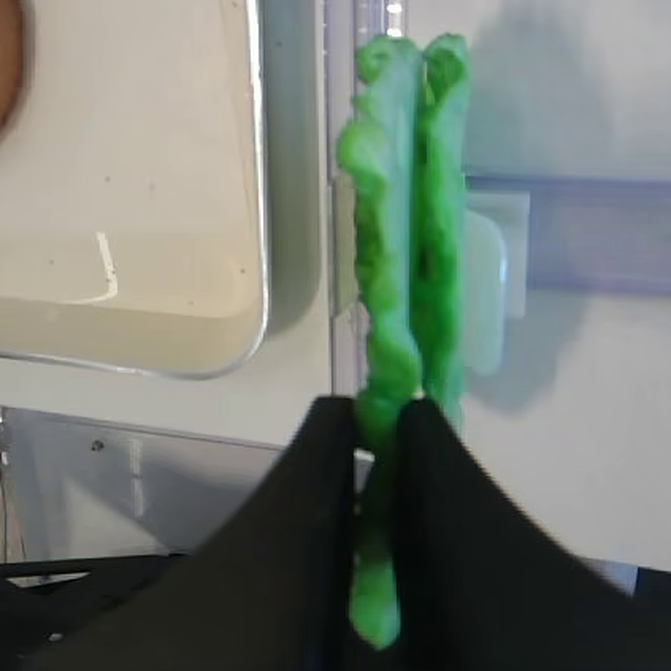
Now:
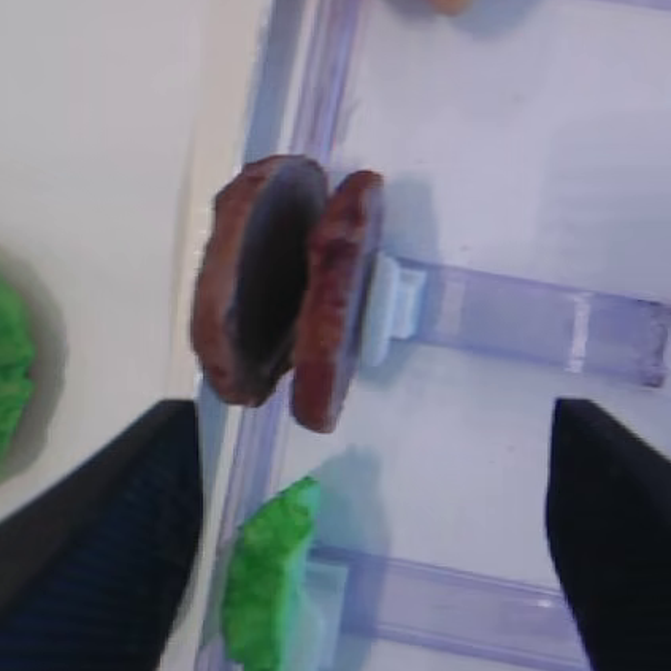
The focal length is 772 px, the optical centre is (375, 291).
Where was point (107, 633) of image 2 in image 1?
on the gripper
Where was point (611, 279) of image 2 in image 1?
out of view
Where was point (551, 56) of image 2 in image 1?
out of view
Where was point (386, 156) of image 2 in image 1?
out of view
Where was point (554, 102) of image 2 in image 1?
out of view
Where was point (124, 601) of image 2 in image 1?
on the gripper
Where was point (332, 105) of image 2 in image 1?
out of view
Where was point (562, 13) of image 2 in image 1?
out of view
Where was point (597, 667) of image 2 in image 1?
on the gripper
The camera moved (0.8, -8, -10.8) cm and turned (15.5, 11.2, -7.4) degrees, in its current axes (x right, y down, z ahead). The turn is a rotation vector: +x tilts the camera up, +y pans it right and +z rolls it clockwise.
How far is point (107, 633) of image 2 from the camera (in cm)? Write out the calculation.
In image 1: it moves with the camera, so can't triangulate
Estimated depth ≈ 8.4 cm
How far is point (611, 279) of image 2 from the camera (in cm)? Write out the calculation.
In image 1: out of view, so can't triangulate
Estimated depth ≈ 31.7 cm
